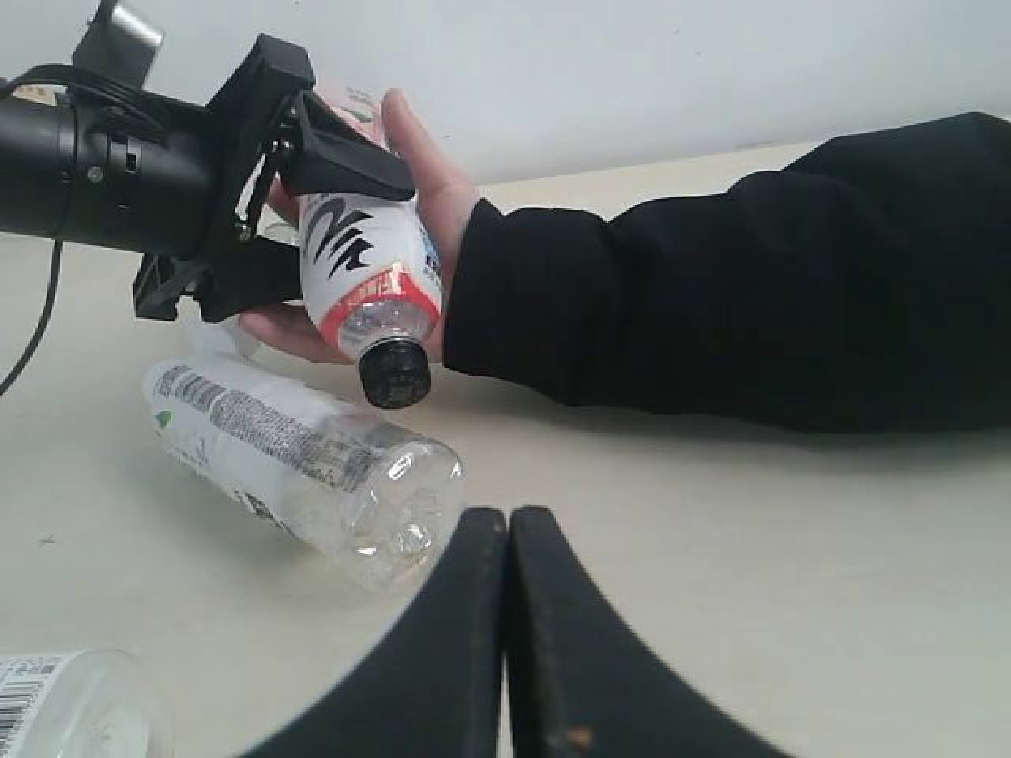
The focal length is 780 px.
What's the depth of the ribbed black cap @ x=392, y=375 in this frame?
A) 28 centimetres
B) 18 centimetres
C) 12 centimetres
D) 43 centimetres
A
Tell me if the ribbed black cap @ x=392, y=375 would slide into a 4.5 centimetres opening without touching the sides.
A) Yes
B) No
A
